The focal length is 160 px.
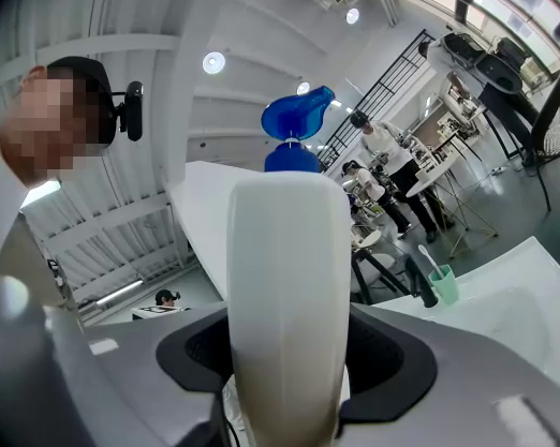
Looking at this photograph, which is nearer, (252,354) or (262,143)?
(252,354)

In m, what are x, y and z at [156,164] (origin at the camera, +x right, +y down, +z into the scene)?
(-1.494, -0.702, 1.657)

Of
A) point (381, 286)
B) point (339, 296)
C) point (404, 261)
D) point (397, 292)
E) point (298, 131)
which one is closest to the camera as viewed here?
point (339, 296)

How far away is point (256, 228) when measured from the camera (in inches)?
2.79

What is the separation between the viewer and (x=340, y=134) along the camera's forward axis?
526.6 centimetres

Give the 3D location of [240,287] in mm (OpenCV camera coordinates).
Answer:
(-18, 30, 71)

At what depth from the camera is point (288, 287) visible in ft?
0.22

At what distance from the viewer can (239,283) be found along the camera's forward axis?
72 mm

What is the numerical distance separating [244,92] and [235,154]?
245.0 cm

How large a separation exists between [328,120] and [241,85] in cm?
376.3

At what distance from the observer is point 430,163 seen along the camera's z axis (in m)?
3.59

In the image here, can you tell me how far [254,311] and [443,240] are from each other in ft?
6.42

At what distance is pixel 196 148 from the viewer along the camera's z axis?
4971 mm

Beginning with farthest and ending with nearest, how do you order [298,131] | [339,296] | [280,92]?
1. [280,92]
2. [298,131]
3. [339,296]

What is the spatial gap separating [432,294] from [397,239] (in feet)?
7.79

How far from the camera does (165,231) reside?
9.525 feet

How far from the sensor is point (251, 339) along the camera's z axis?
0.07 metres

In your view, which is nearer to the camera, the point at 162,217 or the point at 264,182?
the point at 264,182

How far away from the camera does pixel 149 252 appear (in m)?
3.05

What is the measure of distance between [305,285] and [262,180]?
5.1cm

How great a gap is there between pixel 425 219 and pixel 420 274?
1.65 m

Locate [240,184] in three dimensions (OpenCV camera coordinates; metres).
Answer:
(-0.019, -0.018, 0.075)

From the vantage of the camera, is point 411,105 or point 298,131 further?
point 411,105
